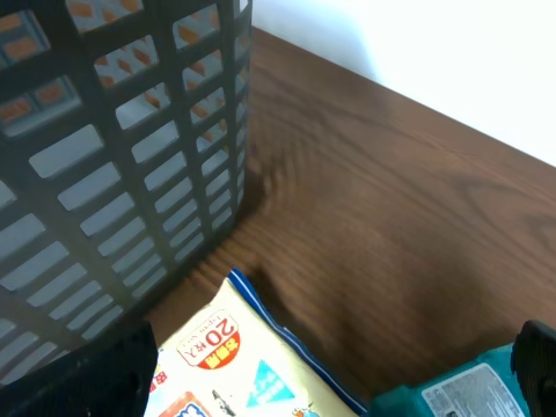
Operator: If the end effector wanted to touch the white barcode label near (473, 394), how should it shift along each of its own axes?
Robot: 9.5 cm to the right, 15.0 cm down and 10.1 cm forward
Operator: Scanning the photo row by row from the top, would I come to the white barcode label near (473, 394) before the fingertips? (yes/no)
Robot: No
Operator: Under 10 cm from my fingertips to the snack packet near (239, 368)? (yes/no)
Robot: No
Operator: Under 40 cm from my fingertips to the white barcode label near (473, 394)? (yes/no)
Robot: Yes
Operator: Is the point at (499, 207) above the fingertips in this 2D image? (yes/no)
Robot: Yes
